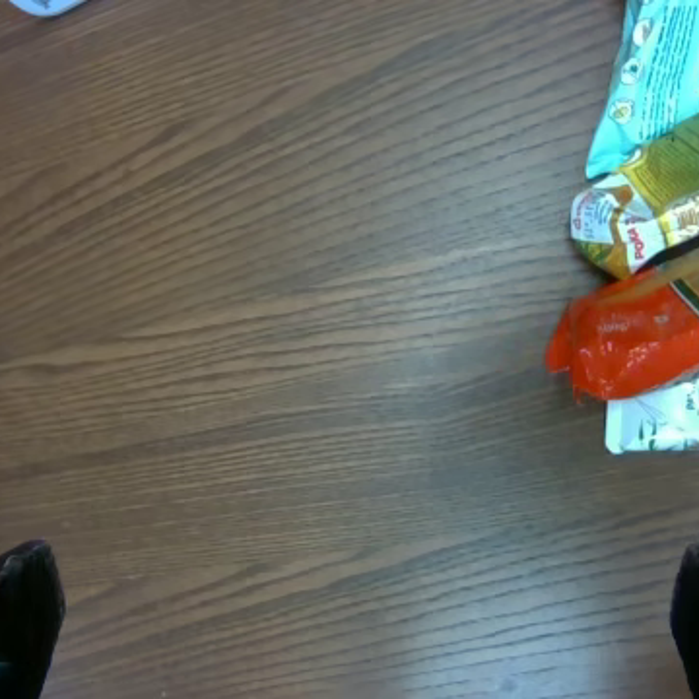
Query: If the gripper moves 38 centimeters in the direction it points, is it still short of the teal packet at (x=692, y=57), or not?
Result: no
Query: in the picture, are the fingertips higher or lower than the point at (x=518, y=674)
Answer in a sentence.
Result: In the picture, the fingertips appear higher than the point at (x=518, y=674).
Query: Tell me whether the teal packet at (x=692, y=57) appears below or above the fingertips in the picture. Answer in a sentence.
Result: In the picture, the teal packet at (x=692, y=57) is above the fingertips.
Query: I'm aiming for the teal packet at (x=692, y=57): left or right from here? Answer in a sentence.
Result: It's right for the teal packet at (x=692, y=57).
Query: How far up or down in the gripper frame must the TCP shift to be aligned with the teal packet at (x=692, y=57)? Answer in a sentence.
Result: Shift 7.3 centimeters up to line up.
